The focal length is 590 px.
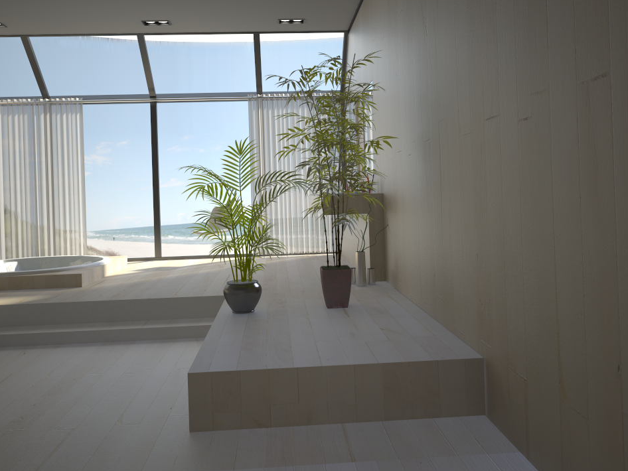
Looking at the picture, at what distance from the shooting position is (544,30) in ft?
6.46

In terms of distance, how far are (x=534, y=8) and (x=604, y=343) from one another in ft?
3.80

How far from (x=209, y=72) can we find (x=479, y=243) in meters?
16.1

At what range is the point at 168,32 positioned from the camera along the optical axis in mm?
6778

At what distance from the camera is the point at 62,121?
288 inches

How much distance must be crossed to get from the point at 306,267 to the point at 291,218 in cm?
130

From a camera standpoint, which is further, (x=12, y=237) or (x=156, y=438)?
(x=12, y=237)

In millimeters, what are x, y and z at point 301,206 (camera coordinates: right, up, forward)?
(-158, 375, 7583)

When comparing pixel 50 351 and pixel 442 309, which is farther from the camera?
pixel 50 351

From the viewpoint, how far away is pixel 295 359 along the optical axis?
2.82m

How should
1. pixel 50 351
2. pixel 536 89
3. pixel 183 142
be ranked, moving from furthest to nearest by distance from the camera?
pixel 183 142 > pixel 50 351 > pixel 536 89

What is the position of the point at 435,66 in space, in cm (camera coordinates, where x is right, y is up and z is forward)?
(70, 97, 332)

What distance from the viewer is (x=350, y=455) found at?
2404mm

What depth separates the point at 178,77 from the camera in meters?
17.4

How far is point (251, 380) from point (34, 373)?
69.6 inches

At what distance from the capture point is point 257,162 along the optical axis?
7.57 metres

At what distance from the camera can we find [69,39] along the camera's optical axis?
53.0 ft

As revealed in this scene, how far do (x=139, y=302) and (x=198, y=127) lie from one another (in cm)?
1360

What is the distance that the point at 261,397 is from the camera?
270 centimetres

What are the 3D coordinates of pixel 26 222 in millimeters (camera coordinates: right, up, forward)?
(-3596, 165, 7380)

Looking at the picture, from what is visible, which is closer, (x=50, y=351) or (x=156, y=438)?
(x=156, y=438)

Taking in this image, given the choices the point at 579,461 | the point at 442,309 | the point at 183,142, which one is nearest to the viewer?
the point at 579,461

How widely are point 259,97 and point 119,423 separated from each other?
534 cm
